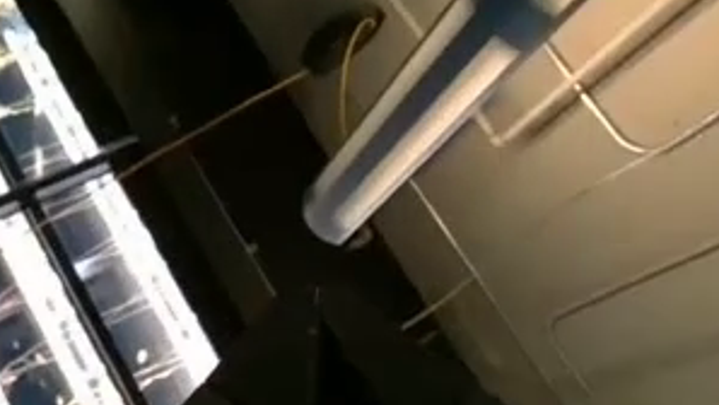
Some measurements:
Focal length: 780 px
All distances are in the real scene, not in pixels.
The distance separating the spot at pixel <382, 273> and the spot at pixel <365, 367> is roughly 385 cm.
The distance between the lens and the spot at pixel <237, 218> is 370 cm.
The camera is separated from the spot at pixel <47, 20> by 370 cm.
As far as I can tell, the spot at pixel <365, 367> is 8 cm from the camera.
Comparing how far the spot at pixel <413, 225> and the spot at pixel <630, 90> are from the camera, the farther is the spot at pixel <413, 225>.
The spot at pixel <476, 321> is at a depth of 374 cm.
